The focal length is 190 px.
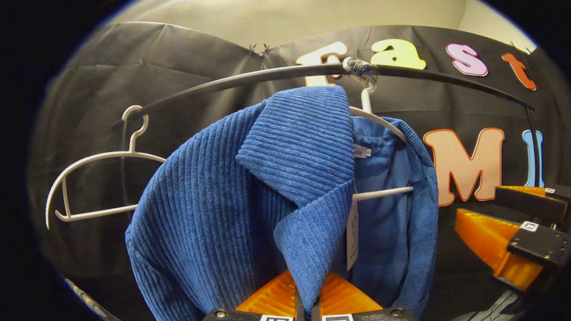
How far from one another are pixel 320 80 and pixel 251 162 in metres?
0.842

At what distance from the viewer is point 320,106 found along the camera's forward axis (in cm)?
11.4

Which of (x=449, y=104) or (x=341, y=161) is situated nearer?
(x=341, y=161)

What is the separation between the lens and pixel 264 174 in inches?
3.75

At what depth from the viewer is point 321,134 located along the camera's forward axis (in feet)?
0.336

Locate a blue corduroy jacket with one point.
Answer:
[214,199]

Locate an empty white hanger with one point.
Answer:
(100,156)

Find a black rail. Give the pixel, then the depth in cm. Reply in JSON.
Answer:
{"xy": [261, 75], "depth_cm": 20.9}

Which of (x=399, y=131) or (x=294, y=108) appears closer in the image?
(x=294, y=108)

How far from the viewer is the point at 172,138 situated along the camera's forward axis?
1.880ft

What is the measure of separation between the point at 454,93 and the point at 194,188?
33.01 inches

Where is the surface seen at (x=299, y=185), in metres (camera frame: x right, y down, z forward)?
(0.007, 0.014, 0.092)

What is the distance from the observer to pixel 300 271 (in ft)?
0.260

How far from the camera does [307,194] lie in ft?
0.302

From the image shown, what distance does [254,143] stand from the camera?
9.9 cm

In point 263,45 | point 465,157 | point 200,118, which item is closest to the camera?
point 465,157

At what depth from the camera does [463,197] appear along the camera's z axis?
1.367 ft

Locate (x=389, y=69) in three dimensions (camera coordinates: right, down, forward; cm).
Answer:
(12.6, -13.7, 18.9)

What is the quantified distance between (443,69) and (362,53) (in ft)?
1.247

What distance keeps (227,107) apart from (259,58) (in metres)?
0.590
